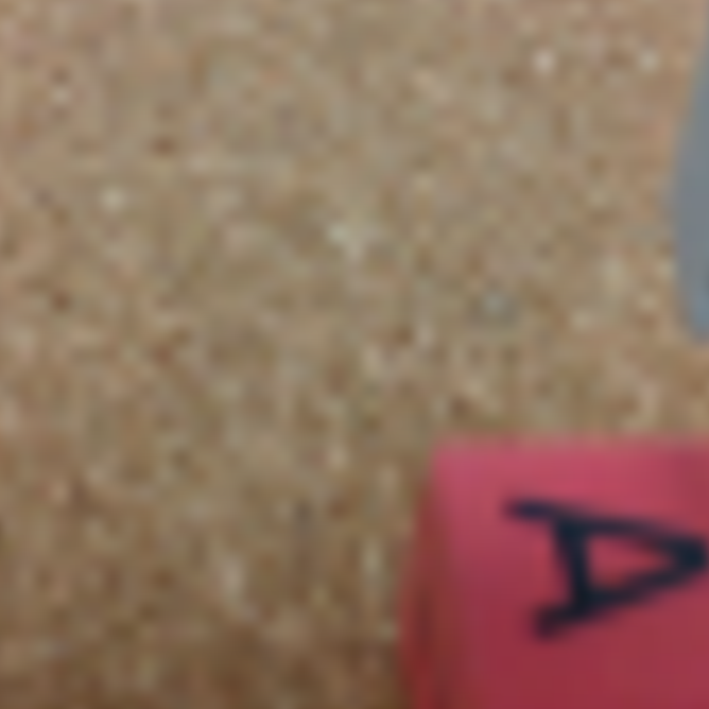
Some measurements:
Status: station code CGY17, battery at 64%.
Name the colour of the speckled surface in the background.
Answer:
The speckled surface is tan-brown.
What's the distance from my viewpoint to the pink block at 613,665 in millimetres? Leave out the unit.
Answer:
187
distance camera the spot at pixel 164,389
I need it in millimetres. Leave out the unit.
Answer:
245
How distant is the pink block at 613,665 from the spot at pixel 233,233 in millimetres? Leave out the unit.
Answer:
102
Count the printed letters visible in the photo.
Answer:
There is one printed letter visible.
Quick check: how far is the spot at pixel 164,389 from the spot at pixel 544,544 in millimetres? Leave out the unit.
Answer:
69
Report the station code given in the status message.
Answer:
The station code is CGY17.
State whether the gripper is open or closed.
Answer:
I can't tell whether the gripper is open or closed, because its fingers can't be clearly seen in this photo.
